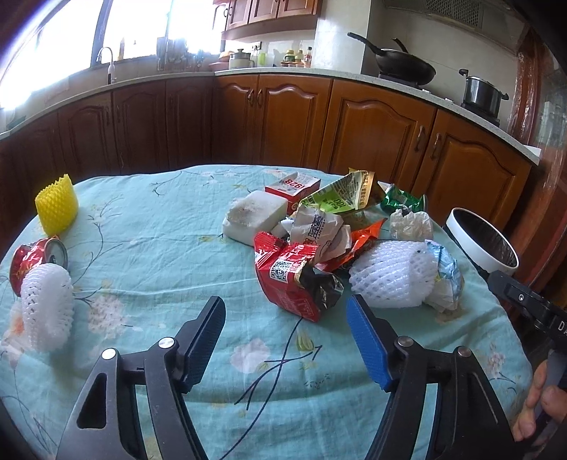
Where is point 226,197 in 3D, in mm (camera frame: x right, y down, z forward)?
(-101, -76, 362)

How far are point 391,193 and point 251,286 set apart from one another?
0.971 ft

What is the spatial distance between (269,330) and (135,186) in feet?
1.30

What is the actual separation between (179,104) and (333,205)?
139.7cm

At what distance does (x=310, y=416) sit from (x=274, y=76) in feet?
4.23

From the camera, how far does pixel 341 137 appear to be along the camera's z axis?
899mm

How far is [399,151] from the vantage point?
0.77 m

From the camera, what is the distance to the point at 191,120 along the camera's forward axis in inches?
48.40

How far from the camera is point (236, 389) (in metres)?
0.13

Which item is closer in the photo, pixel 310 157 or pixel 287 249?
pixel 287 249

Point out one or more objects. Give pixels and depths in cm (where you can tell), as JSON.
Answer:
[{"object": "red snack bag", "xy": [288, 279], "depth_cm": 15.3}, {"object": "red box", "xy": [294, 186], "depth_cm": 34.9}, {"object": "teal floral cloth", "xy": [170, 255], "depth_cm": 23.5}, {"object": "wok", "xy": [400, 61]}, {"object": "yellow foam net", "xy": [57, 207]}, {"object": "white foam block", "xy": [252, 216], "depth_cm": 27.1}]

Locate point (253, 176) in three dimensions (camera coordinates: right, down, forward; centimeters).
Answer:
(-6.5, -13.5, 43.7)

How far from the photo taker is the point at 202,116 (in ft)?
4.19

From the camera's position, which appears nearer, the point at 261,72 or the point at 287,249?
the point at 287,249

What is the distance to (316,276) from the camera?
0.16 meters

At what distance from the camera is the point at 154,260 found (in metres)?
0.22

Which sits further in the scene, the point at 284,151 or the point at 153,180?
the point at 284,151

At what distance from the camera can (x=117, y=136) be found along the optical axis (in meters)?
0.89
